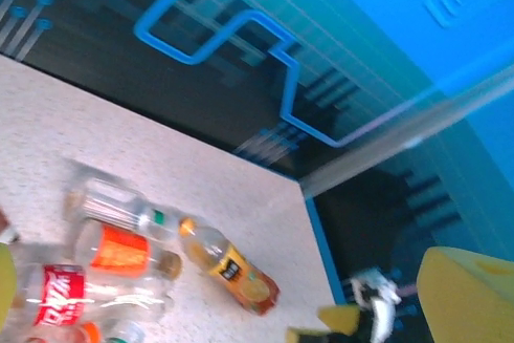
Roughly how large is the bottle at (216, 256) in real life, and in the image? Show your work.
True size ≈ 19.6 cm
Opposite edges: (181, 225), (272, 305)
Size in the image = √((272 − 181)² + (305 − 225)²) = 121 px
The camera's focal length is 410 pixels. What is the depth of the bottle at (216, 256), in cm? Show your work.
Depth = focal length × true size / size in the image = 410 × 19.6 / 121 = 66.4 cm
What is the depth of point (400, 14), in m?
0.681
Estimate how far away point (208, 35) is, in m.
0.655
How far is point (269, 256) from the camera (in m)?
0.806
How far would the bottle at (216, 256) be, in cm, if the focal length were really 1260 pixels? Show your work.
Depth = focal length × true size / size in the image = 1260 × 19.6 / 121 = 204.1 cm
